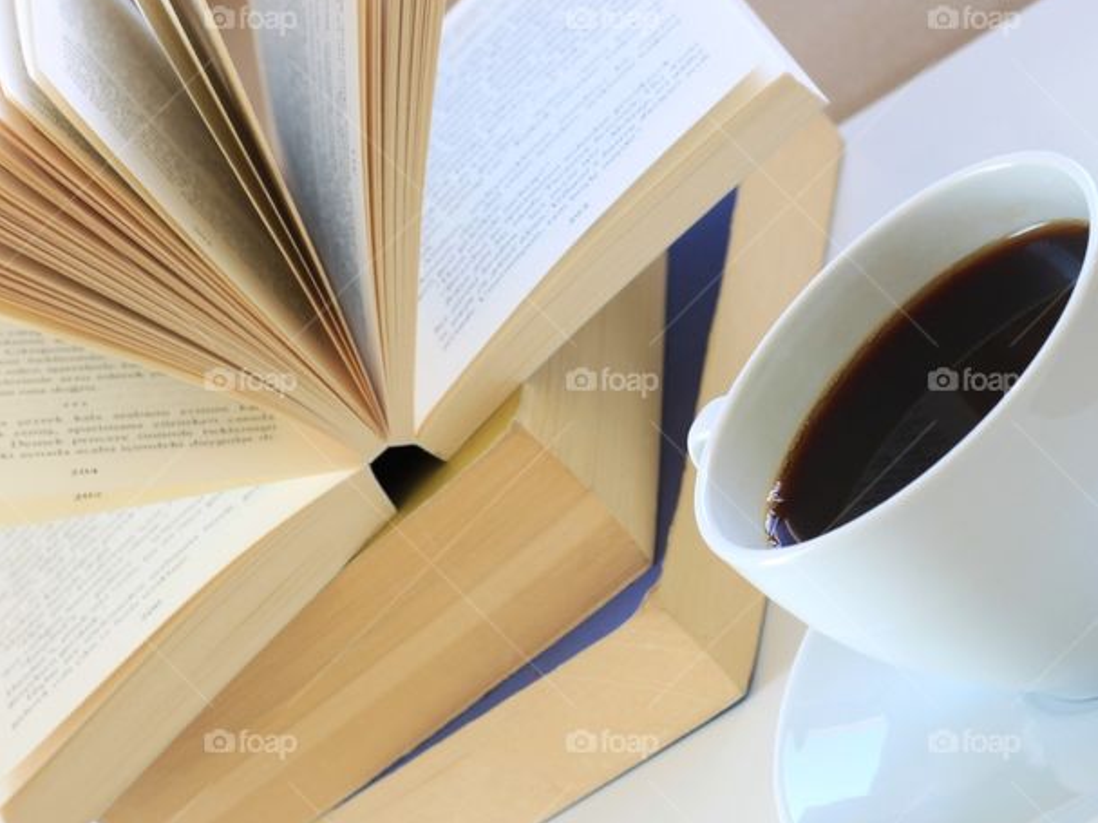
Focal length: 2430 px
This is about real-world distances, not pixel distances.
distance from the point at (413,67) to the point at (330,378): 6.5 cm
the point at (328,395) depth from viewpoint: 47.9 cm
the point at (132,742) behind the cup rim at (805,306) (depth): 8.2 cm
depth order the white coffee cup at (1024,483) vs the point at (413,67) - farther: the point at (413,67)
the point at (330,378) distance to camera: 47.9 cm
d(the cup rim at (805,306), the white coffee cup at (1024,483)): 6.3 cm
